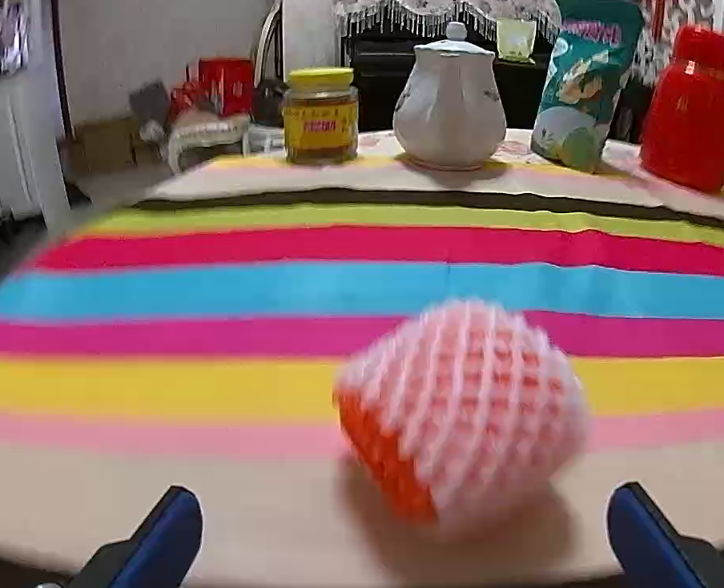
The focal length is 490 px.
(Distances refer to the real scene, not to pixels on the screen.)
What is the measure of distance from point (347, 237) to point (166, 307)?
14.9cm

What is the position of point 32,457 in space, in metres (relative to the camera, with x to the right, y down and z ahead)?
(-0.165, 0.074, 0.194)

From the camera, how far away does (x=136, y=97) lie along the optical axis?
10.316ft

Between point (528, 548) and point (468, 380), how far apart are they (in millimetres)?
75

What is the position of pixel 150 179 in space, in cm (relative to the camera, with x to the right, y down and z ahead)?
(-146.2, -81.2, 313.6)

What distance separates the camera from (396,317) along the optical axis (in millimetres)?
291

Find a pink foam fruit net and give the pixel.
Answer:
(460, 418)

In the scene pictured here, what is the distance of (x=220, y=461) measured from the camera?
0.652ft

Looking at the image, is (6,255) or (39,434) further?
(6,255)

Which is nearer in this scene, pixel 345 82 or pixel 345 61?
pixel 345 82

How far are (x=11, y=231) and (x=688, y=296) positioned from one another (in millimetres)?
3310

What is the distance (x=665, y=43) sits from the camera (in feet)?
6.19

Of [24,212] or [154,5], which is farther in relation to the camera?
[154,5]

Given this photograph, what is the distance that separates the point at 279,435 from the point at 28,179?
10.092ft

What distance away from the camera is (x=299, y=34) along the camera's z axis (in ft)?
7.22

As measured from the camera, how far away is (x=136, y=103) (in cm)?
316.9

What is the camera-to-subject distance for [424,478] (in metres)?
0.13

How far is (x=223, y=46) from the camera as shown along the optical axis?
9.674 ft
